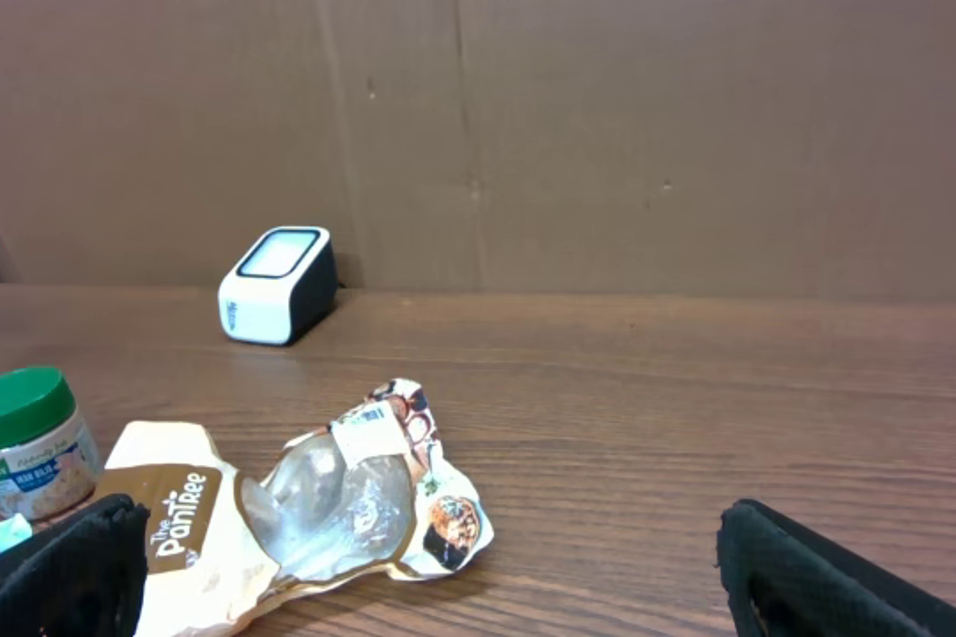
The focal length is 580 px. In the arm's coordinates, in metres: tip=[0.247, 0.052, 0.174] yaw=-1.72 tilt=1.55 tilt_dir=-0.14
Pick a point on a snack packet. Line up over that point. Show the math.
Snack packet: at (363, 506)
Going straight down, the gripper lands: below the picture
Offset right in the picture ≈ -0.060 m
Offset up in the picture ≈ 0.161 m
Picture right, in the arm's axes = (cos(yaw), sin(yaw)) = (cos(-1.72), sin(-1.72)) = (-0.149, -0.989)
Picture up, in the arm's axes = (-sin(yaw), cos(yaw)) = (0.989, -0.149)
Move = offset right × picture right + offset up × picture up = -0.060 × (-0.149, -0.989) + 0.161 × (0.989, -0.149) = (0.168, 0.035) m
New position = tip + move = (0.247, 0.052) + (0.168, 0.035) = (0.415, 0.087) m
Distance to move = √(0.168² + 0.035²) = 0.172 m
Lined up before the move (within 0.02 m)? 0.172 ≥ 0.02, so no
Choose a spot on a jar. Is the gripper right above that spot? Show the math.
Jar: at (16, 425)
Going straight down, the gripper lands: below the picture
Offset right in the picture ≈ -0.279 m
Offset up in the picture ≈ 0.213 m
Picture right, in the arm's axes = (cos(yaw), sin(yaw)) = (cos(-1.72), sin(-1.72)) = (-0.149, -0.989)
Picture up, in the arm's axes = (-sin(yaw), cos(yaw)) = (0.989, -0.149)
Move = offset right × picture right + offset up × picture up = -0.279 × (-0.149, -0.989) + 0.213 × (0.989, -0.149) = (0.252, 0.244) m
New position = tip + move = (0.247, 0.052) + (0.252, 0.244) = (0.499, 0.296) m
Distance to move = √(0.252² + 0.244²) = 0.351 m
Lined up (within 0.02 m)? 0.351 ≥ 0.02, so no
